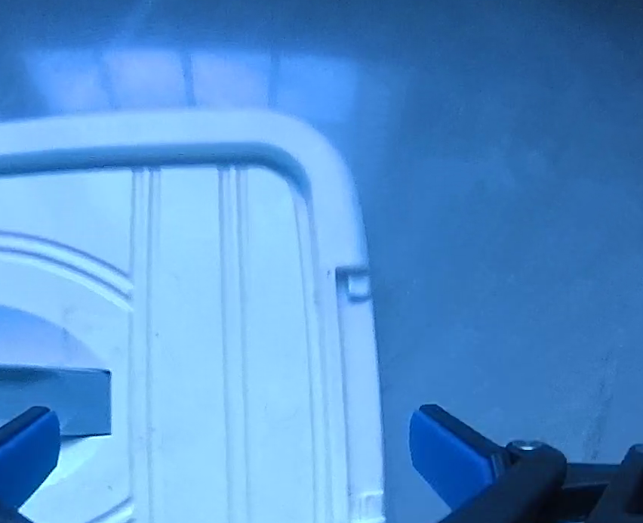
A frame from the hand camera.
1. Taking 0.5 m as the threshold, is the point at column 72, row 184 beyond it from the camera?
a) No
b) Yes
a)
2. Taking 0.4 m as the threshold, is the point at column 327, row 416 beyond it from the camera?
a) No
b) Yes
a)
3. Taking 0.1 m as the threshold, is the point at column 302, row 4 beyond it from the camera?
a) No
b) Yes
b)
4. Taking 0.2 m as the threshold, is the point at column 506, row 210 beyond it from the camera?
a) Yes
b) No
a)
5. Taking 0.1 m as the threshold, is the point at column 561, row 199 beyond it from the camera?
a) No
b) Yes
b)
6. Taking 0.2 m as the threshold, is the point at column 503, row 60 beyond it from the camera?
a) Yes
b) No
a)
